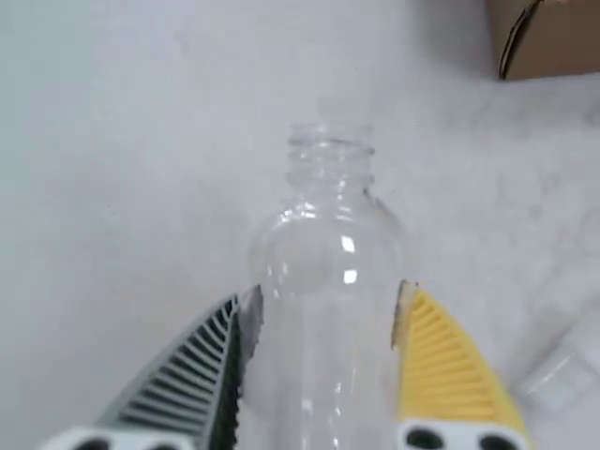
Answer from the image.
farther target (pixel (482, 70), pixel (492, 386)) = pixel (482, 70)
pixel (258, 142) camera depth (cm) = 22.8
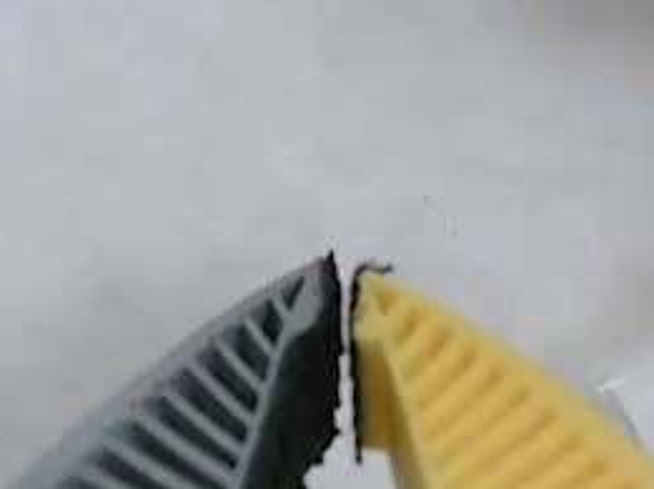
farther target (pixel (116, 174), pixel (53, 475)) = pixel (116, 174)
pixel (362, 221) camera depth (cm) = 19.1
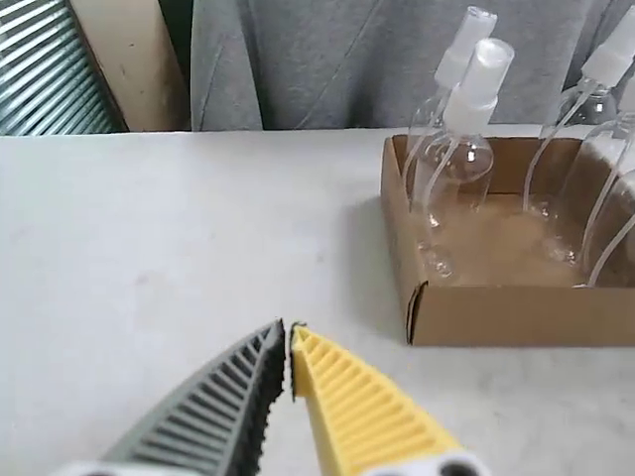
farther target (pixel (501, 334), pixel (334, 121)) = pixel (334, 121)
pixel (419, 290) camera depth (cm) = 23.5
